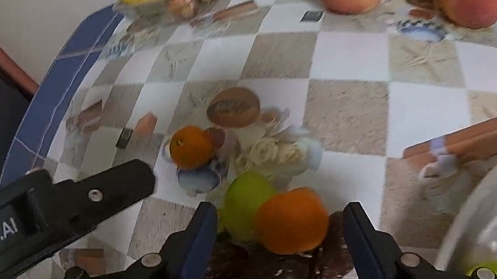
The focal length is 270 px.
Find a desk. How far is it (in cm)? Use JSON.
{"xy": [349, 109], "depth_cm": 20.8}
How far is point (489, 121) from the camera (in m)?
0.16
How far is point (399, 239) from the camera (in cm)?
16.0
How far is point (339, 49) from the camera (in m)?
0.24
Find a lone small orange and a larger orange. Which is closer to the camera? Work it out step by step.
Lone small orange: at (190, 148), depth ≈ 20.7 cm
Larger orange: at (292, 226), depth ≈ 13.0 cm
Compare the depths: 13.0 < 20.7
Answer: larger orange
